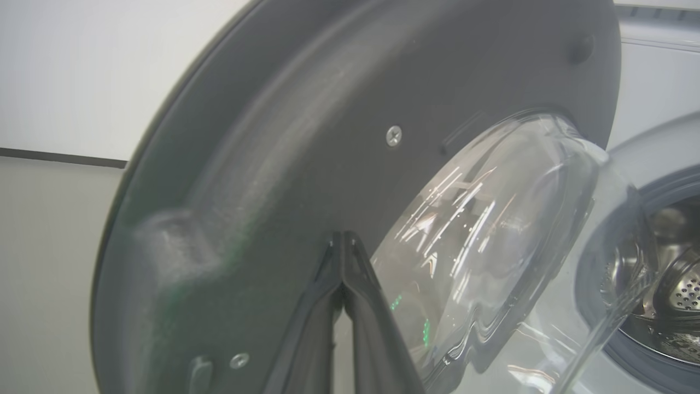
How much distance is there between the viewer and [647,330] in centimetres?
33.2

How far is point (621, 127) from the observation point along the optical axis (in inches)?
11.98

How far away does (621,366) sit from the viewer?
356 mm

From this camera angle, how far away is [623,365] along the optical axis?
14.00 inches

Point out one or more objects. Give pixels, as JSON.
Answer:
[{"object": "washing machine door", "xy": [307, 137]}]

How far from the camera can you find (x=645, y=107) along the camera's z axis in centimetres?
29.1

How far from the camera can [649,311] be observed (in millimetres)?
329
